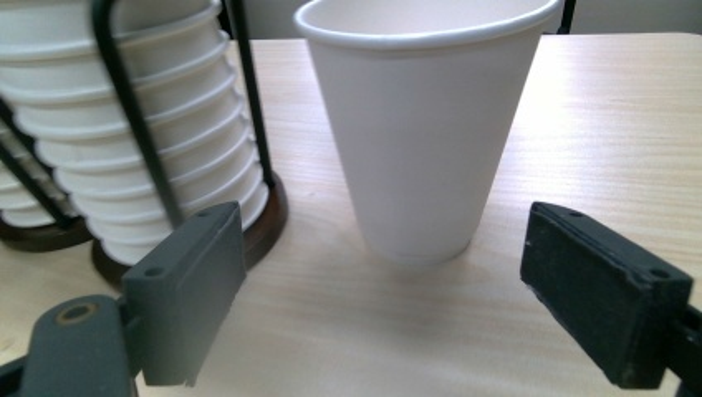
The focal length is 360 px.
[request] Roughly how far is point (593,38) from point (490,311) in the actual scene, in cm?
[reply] 37.6 cm
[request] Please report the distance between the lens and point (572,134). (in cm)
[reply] 24.5 cm
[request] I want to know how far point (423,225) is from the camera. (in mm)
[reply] 152 mm
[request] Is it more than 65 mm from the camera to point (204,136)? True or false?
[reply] True
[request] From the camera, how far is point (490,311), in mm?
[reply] 149 mm
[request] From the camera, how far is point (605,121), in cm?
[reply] 25.4 cm
